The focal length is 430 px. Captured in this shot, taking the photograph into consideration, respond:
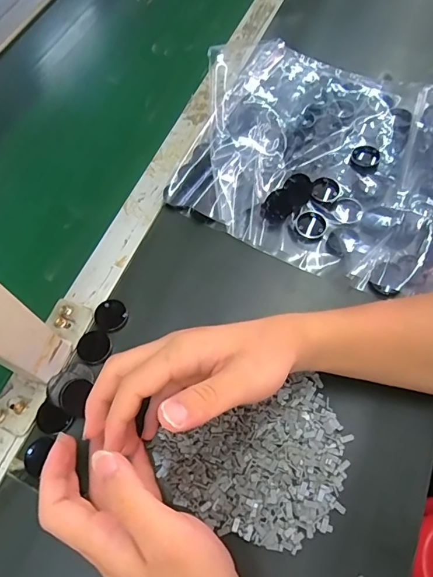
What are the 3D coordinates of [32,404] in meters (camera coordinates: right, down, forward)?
(-0.155, 0.098, 0.361)

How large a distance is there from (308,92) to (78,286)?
0.344 meters

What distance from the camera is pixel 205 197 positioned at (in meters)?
0.445

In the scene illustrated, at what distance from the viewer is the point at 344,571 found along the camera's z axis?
30.5 cm

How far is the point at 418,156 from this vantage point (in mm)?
441

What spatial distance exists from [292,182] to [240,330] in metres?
0.203

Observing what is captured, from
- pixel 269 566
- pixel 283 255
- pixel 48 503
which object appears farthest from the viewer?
pixel 283 255

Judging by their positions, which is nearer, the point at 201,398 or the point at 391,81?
the point at 201,398

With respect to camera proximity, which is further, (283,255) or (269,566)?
(283,255)

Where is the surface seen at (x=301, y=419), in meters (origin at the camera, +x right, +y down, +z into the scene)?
(0.069, 0.107, 0.349)

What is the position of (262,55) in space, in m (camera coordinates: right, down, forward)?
(0.056, -0.285, 0.524)

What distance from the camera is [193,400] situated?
0.251 m

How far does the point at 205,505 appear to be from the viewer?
32.2 centimetres

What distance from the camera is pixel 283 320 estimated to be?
31.7cm

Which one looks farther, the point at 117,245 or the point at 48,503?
the point at 117,245

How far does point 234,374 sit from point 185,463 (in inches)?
4.27

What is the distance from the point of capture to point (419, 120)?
18.47 inches

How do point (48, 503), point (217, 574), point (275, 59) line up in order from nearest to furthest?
point (217, 574), point (48, 503), point (275, 59)

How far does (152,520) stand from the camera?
23.0 centimetres

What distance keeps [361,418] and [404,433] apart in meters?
0.034

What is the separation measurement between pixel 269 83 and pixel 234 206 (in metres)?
0.187

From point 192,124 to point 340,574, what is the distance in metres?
0.456

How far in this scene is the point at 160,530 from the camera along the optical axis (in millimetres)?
229
